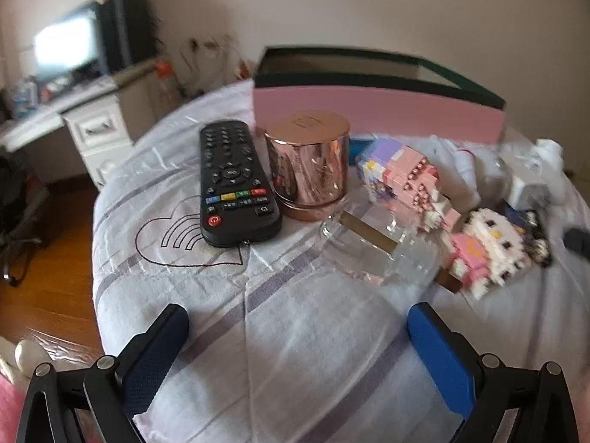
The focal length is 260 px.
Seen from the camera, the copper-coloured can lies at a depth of 0.122 m.
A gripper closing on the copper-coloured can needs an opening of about 0.042 m.
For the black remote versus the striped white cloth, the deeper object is the black remote.
